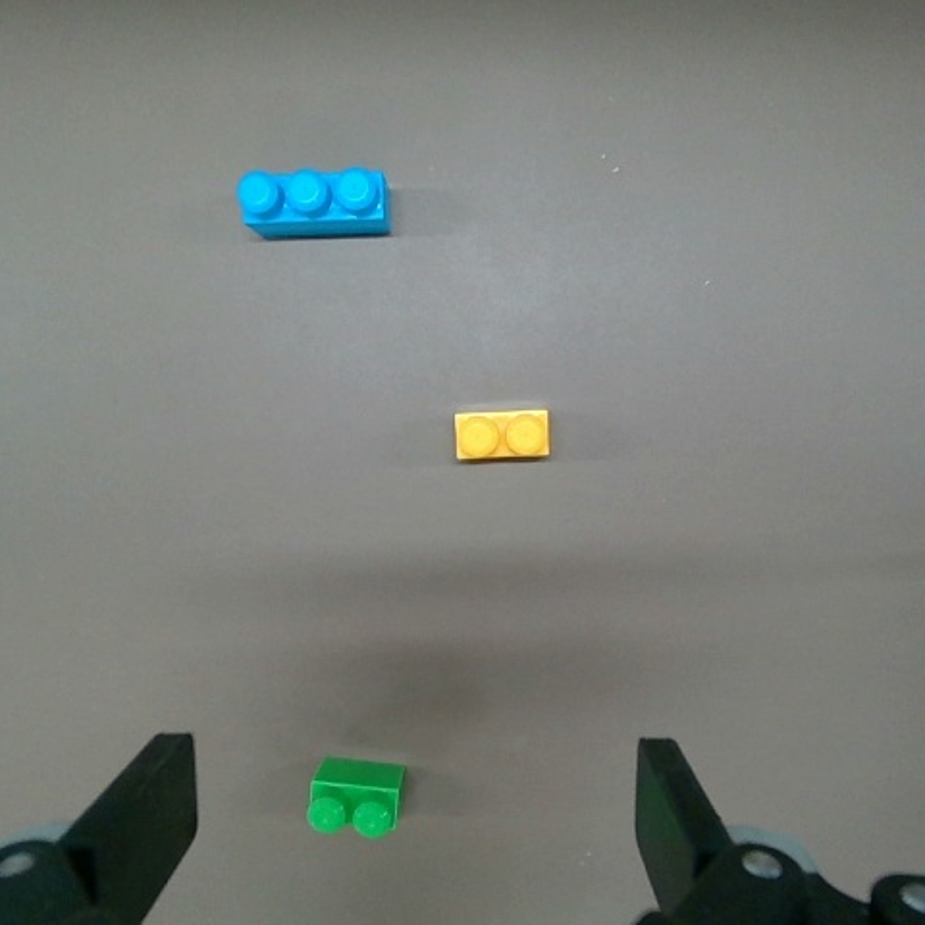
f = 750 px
Determine if the end effector, advanced 20 inches along its pointing direction, would still be short of the blue brick near (309,203).
[A] No
[B] Yes
Answer: A
Determine if the end effector, advanced 20 inches along its pointing direction, would still be short of the green brick near (355,791).
[A] No
[B] Yes
Answer: A
Determine if the end effector, advanced 20 inches along its pointing direction, would still be short of the small two-stud yellow block.
[A] Yes
[B] No
Answer: B
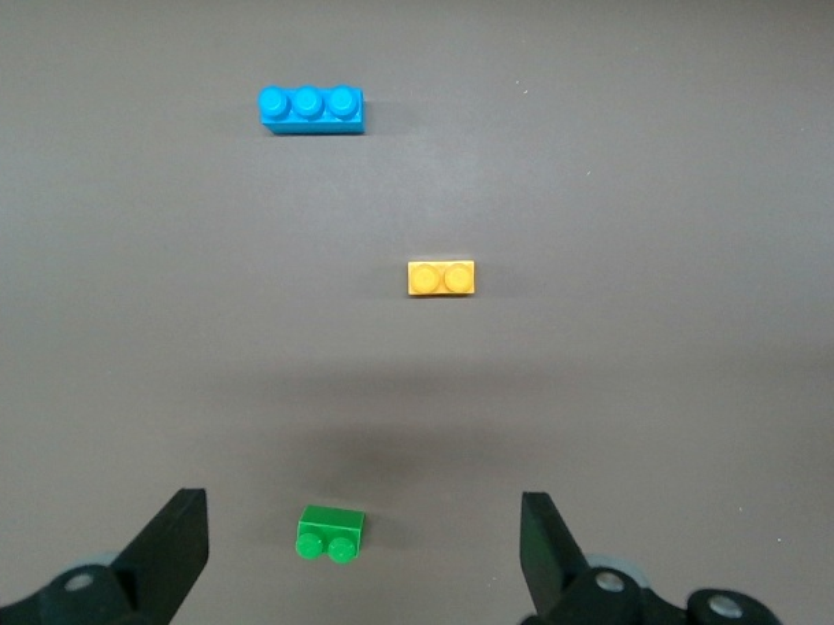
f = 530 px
Determine if the end effector, advanced 30 inches along its pointing direction, would still be short of the blue brick near (306,110).
[A] No
[B] Yes
Answer: A
Determine if the end effector, advanced 6 inches along its pointing direction, would still be short of the green brick near (330,532).
[A] No
[B] Yes
Answer: B
Determine if the end effector, advanced 33 inches along its pointing direction, would still be short of the small two-stud yellow block.
[A] Yes
[B] No
Answer: B
